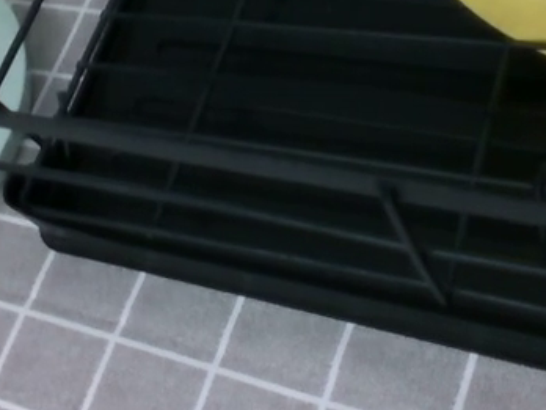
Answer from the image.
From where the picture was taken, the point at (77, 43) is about 44.7cm away.
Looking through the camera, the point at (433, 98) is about 37.9cm away.
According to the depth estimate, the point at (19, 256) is 41.3cm from the camera.
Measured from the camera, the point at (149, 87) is 42.3cm away.
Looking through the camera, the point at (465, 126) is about 37.0cm away.
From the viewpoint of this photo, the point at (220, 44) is 42.1cm away.
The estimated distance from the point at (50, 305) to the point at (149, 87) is 10.4cm.
